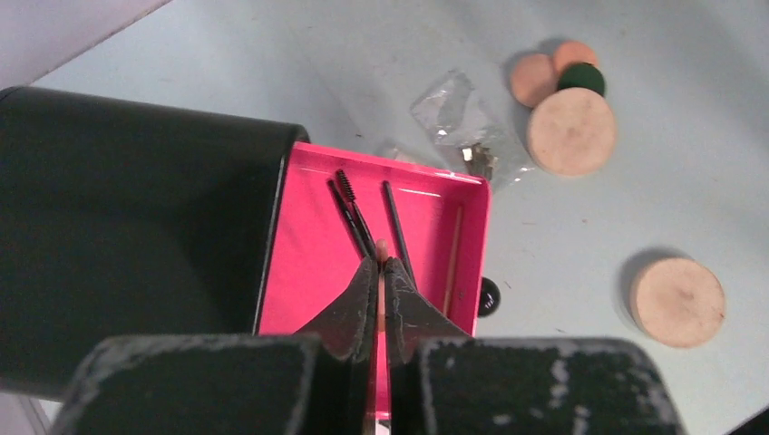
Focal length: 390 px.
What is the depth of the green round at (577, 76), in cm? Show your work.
Physical size ~ 4.5 cm
Opposite edges: (561, 75), (604, 80)
Size in the image = sqrt((604 - 561)**2 + (80 - 75)**2) = 43 px
Distance = focal length * physical size / size in the image = 390 * 4.5 / 43 = 40.8 cm
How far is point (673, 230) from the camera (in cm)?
39.9
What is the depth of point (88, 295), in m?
0.224
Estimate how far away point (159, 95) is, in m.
0.424
